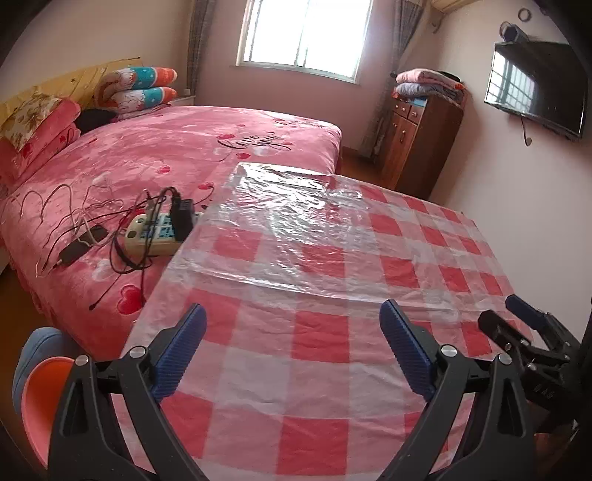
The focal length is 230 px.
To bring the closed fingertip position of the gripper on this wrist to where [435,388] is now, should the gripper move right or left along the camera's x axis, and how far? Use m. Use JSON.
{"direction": "right", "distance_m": 0.047}

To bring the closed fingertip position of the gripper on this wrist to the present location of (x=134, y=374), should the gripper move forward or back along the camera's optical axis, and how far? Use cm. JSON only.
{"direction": "back", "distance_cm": 7.9}

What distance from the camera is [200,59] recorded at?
1928mm

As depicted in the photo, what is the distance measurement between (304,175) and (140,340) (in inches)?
16.28

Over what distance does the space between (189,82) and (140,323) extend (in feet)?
9.891

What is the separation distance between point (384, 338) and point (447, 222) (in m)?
0.369

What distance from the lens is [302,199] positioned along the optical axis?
15.31 inches

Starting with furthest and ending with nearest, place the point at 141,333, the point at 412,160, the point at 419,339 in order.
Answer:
the point at 412,160, the point at 141,333, the point at 419,339

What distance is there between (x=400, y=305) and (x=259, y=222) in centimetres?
22.1

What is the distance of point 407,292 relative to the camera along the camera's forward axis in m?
0.263

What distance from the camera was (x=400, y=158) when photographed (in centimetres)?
149.9

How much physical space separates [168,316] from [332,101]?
2.609 m

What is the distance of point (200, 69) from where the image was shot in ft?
6.714

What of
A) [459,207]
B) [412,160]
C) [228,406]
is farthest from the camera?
[412,160]

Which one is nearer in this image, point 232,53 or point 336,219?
point 336,219

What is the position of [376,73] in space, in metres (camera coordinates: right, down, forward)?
(0.904, -1.823, 1.820)

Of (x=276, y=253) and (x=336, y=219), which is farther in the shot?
(x=336, y=219)

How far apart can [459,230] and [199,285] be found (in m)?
0.524

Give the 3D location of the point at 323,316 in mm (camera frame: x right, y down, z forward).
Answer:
(32, 76, 223)

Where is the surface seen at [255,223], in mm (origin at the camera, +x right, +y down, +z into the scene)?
(-53, -27, 321)

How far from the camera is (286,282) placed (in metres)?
0.251

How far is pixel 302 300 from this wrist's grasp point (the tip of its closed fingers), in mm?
108

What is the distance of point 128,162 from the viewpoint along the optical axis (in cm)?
64.6

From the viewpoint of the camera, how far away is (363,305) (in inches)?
9.44

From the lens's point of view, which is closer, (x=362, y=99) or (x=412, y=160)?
(x=412, y=160)

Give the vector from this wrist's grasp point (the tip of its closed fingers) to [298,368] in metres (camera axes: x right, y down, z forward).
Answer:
(0.005, 0.076, 0.047)

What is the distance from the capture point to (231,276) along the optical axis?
0.802ft
